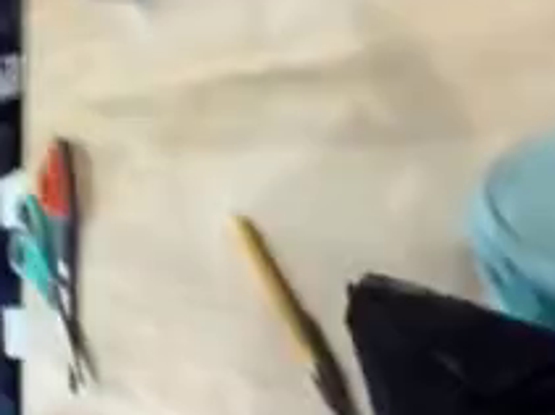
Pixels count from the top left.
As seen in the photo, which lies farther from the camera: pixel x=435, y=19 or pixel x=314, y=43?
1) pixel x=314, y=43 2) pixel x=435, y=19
1)
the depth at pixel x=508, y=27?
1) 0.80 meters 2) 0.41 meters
2)
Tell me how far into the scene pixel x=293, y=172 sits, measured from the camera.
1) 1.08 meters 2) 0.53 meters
2)
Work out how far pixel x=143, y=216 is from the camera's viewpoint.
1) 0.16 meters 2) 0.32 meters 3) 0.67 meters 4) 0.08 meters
3)
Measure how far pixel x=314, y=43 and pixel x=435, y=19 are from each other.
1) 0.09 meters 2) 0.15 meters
1)
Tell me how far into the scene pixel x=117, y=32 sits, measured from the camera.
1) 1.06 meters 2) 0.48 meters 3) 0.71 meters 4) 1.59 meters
3)
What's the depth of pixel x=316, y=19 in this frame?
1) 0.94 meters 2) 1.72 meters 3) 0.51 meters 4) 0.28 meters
3)
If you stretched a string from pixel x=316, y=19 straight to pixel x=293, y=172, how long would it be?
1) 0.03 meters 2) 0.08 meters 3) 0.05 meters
2)
